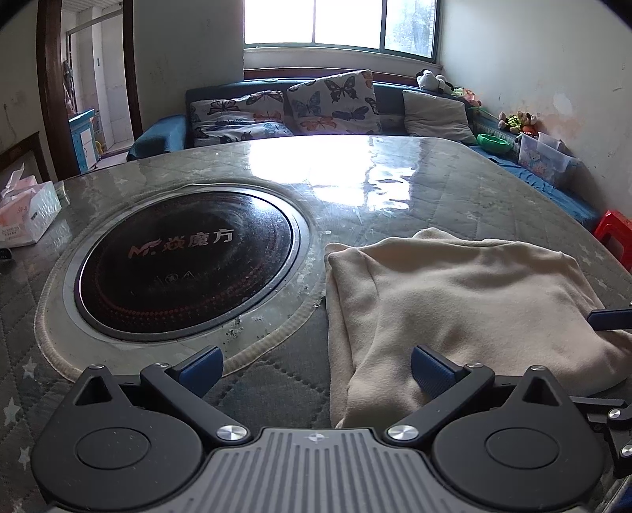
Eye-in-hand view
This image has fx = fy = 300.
1. What's the depth to the round black cooktop at pixel <186, 257>?
[A] 24.8 cm [B] 7.2 cm [C] 13.4 cm [D] 3.9 cm
A
2. Can you tell me which is farther away, the point at <557, 163> or the cream garment at pixel <454, 308>?
[A] the cream garment at pixel <454, 308> [B] the point at <557, 163>
B
3. Is the point at <181, 337> at a shallower depth than the point at <221, 220>?
[A] Yes [B] No
A
